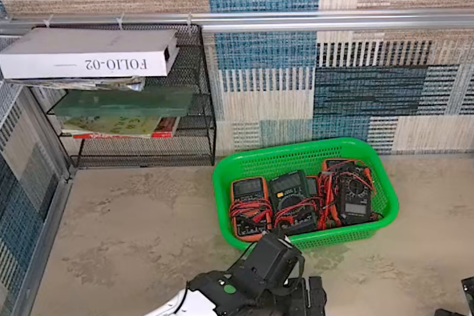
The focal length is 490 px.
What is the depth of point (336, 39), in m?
1.02
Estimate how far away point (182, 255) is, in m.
1.06
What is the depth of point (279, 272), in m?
0.66
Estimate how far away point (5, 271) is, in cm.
100.8
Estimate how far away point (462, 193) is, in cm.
115.6
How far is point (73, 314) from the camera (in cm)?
98.5
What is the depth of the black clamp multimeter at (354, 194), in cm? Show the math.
True size ≈ 11.5 cm
Opposite edges: (354, 166), (354, 221)
Size in pixels = 221 − 166 = 55 px
Depth = focal length × true size / size in pixels = 490 × 11.5 / 55 = 102.5 cm
